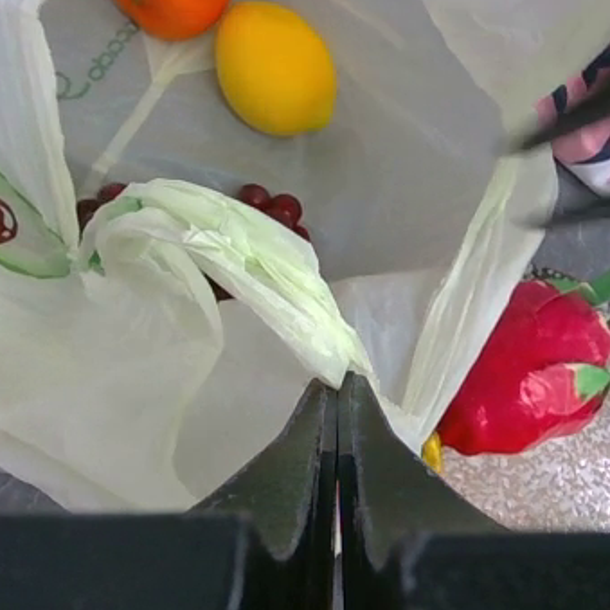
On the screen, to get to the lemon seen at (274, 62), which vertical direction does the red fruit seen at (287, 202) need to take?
up
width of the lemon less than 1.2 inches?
no
